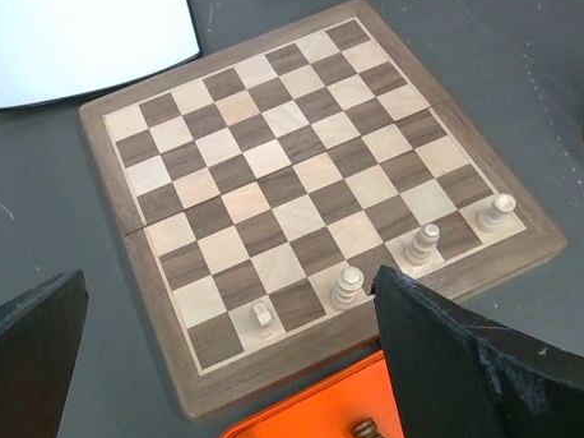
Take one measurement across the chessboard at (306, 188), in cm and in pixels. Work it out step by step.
True size ≈ 28.8 cm
Endpoints: (132, 265), (467, 118)
Apparent size = sqrt((467 - 132)^2 + (265 - 118)^2) = 366 px
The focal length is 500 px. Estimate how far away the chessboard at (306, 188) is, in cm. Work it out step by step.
Distance = focal length * true size / apparent size = 500 * 28.8 / 366 = 39.3 cm
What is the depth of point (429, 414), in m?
0.107
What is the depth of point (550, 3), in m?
0.475
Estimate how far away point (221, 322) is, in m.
0.345
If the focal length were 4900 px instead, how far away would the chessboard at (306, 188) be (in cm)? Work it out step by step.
Distance = focal length * true size / apparent size = 4900 * 28.8 / 366 = 385.6 cm
